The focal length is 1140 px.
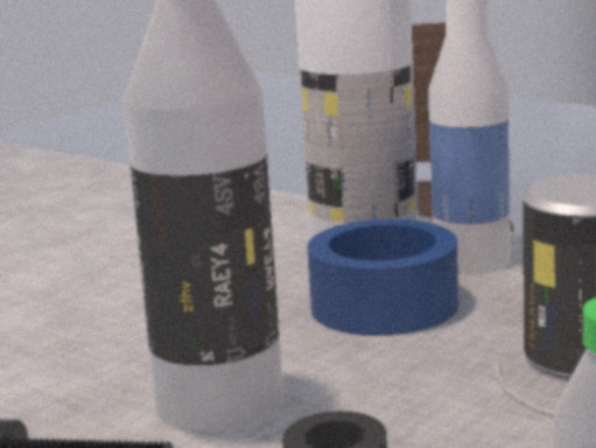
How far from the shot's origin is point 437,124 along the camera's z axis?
83.8 cm

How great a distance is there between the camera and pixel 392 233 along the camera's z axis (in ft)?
2.737

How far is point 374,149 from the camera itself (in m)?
0.851

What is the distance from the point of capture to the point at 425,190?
8.923 feet

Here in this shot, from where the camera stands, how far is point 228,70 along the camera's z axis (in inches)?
23.95

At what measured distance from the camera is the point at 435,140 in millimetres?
845

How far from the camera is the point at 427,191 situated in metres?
2.706

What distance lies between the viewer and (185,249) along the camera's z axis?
62.4 centimetres

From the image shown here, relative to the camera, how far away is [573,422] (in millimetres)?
418
